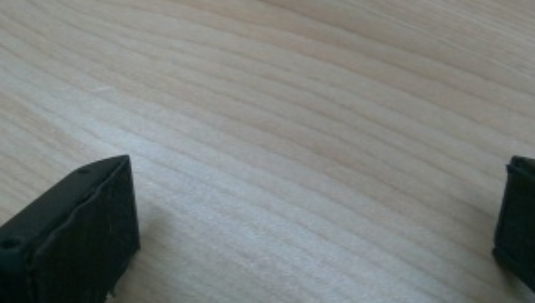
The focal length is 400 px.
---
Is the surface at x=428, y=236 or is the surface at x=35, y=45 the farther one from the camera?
The surface at x=35, y=45
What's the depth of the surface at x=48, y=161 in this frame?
4.3 inches
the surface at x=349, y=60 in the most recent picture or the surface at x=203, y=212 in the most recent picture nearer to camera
The surface at x=203, y=212 in the most recent picture
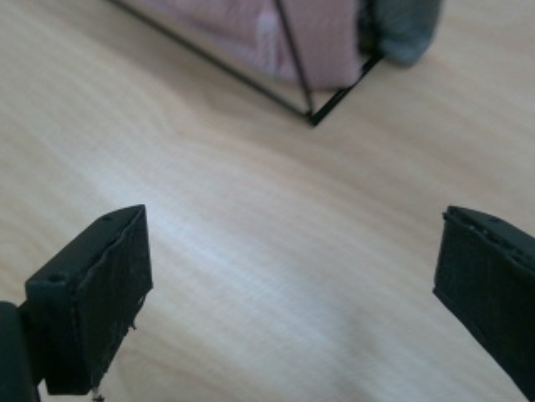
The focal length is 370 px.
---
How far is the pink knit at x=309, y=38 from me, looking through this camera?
6.9 inches
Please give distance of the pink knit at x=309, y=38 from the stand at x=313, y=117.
1.5 inches
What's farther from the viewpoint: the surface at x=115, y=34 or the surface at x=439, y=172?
The surface at x=115, y=34
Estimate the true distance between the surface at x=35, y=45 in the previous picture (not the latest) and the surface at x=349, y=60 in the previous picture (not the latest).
4.0 inches
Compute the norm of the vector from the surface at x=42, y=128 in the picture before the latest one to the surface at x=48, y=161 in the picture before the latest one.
0.4 inches
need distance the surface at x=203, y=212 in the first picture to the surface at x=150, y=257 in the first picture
0.6 inches
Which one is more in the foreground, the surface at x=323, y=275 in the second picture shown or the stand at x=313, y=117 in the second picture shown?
The surface at x=323, y=275 in the second picture shown
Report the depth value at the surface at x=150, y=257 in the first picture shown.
3.8 inches
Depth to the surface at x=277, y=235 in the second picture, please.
6.3 inches
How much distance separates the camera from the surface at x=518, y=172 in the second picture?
6.8 inches
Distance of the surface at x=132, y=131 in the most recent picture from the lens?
7.4 inches
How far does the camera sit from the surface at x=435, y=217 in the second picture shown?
6.5 inches
